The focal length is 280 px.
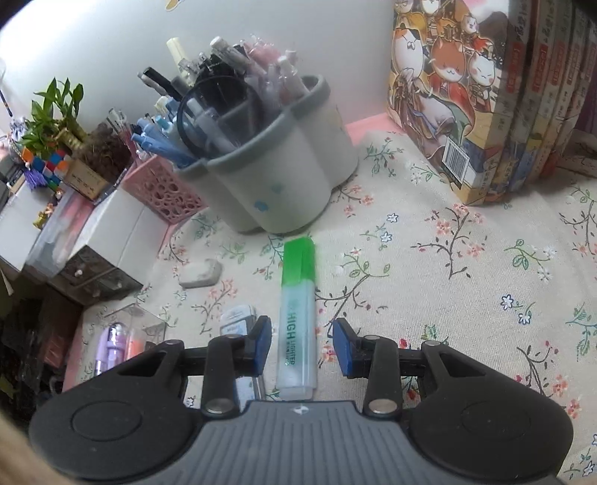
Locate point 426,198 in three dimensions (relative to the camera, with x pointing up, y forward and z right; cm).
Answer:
(4.5, 18.9, 9.3)

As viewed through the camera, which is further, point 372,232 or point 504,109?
point 372,232

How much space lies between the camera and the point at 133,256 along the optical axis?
0.296m

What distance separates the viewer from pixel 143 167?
26.9cm

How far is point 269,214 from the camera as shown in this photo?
8.47 inches

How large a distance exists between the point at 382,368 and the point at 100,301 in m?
0.431

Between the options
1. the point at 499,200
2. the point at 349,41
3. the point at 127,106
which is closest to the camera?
the point at 499,200

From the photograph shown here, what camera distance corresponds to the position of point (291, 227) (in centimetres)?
22.7

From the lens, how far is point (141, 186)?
11.64 inches

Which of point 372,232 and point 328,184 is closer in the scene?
point 372,232

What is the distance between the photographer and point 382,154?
222 millimetres

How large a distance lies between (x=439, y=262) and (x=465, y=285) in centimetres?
2.4

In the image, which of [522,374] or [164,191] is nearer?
[522,374]

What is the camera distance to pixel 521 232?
139mm

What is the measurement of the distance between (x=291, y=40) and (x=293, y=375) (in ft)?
0.965

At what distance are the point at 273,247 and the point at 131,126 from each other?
21.0cm

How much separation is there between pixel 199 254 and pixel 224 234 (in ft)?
0.117

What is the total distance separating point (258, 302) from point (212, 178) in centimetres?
10.4

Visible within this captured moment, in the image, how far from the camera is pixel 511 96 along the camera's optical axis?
0.100 meters

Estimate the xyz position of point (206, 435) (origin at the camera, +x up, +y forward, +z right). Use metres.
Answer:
(-0.036, 0.046, -0.019)

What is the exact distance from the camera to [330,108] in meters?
0.191

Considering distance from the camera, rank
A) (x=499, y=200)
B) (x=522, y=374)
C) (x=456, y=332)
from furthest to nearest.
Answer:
(x=499, y=200) > (x=456, y=332) > (x=522, y=374)

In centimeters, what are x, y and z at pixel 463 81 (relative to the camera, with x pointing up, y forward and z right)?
(11.2, 12.6, 10.3)
